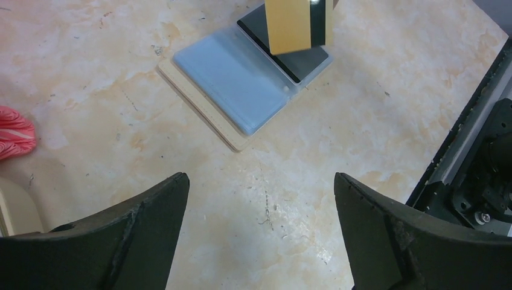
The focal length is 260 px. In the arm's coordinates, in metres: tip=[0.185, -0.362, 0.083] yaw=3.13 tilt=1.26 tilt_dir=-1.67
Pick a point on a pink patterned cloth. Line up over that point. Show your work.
Pink patterned cloth: pixel (16, 127)
Spot straight below the gripper: (238, 199)
Error right in the picture ~ -0.151 m
Error up in the picture ~ 0.034 m
Picture right, in the arm's axes = (cos(yaw), sin(yaw)) = (cos(3.13), sin(3.13)) = (-1.000, 0.012)
Picture up, in the arm's axes = (-sin(yaw), cos(yaw)) = (-0.012, -1.000)
Move = error right * picture right + error up * picture up = -0.151 * (-1.000, 0.012) + 0.034 * (-0.012, -1.000) = (0.151, -0.036) m
Target = tip + move = (0.185, -0.362) + (0.151, -0.036) = (0.336, -0.398) m
Distance to move = sqrt(0.151**2 + (-0.036)**2) = 0.155 m
Already lined up (within 0.02 m)? 0.155 >= 0.02, so no
